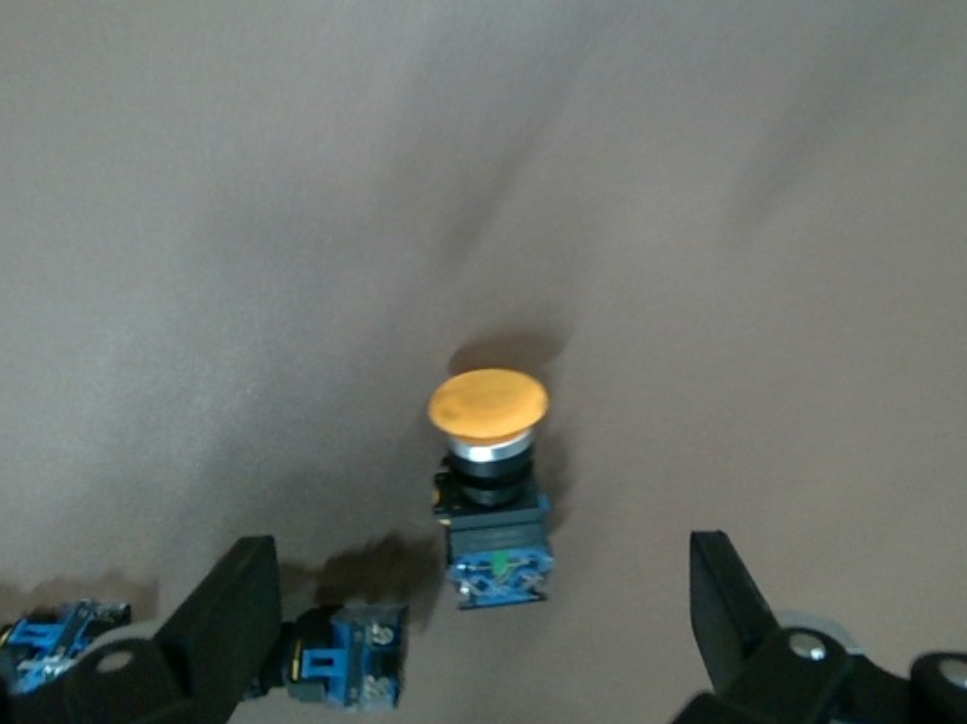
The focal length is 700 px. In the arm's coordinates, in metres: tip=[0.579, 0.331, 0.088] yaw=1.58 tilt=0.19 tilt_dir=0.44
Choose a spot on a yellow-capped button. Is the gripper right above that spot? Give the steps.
Yellow-capped button: pixel (488, 480)
Where the gripper would land: (479, 430)
Gap right in the image ≈ 0.002 m
Gap up in the image ≈ -0.023 m
Image right, in the arm's axes = (cos(yaw), sin(yaw)) = (cos(1.58), sin(1.58)) = (-0.009, 1.000)
Image up, in the arm's axes = (-sin(yaw), cos(yaw)) = (-1.000, -0.009)
Move = gap right × image right + gap up × image up = 0.002 × (-0.009, 1.000) + (-0.023) × (-1.000, -0.009) = (0.023, 0.002) m
Goal = tip + move = (0.579, 0.331) + (0.023, 0.002) = (0.602, 0.333) m
Length of the move = √(0.023² + 0.002²) = 0.023 m
Lined up (within 0.02 m)? 0.023 ≥ 0.02, so no
